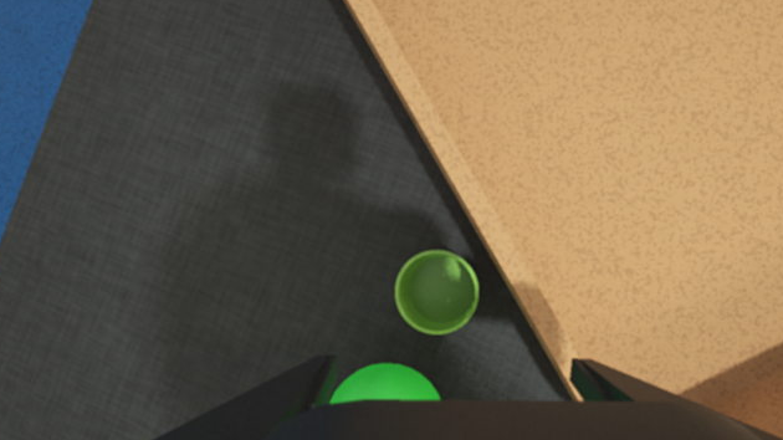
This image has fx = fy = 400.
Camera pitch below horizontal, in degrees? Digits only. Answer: 75
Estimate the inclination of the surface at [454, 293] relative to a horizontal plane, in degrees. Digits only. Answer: 0
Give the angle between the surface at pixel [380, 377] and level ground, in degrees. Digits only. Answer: 67
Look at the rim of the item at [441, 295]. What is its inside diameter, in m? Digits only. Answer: 0.032
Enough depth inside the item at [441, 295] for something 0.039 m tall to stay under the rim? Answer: Nope
